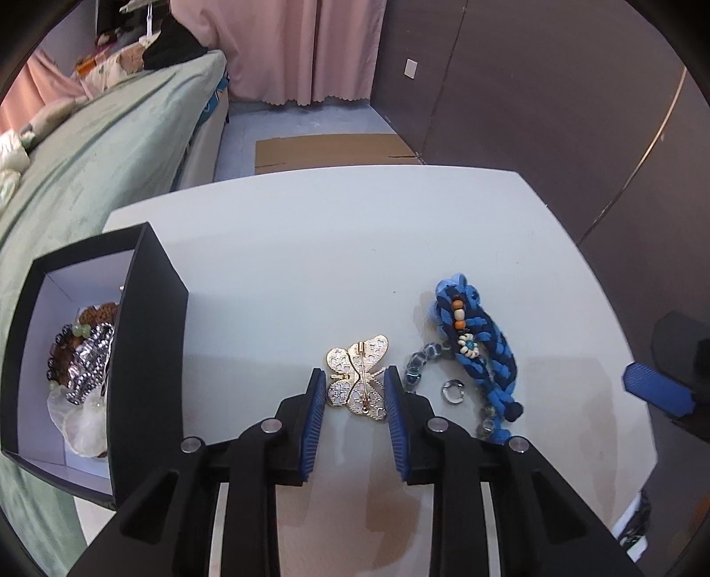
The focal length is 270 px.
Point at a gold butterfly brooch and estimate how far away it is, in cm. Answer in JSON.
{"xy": [351, 387], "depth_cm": 12.6}
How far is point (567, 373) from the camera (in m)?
0.143
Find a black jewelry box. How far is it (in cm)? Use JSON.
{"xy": [124, 267], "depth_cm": 10.4}
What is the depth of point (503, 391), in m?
0.129
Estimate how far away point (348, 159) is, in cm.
98.6
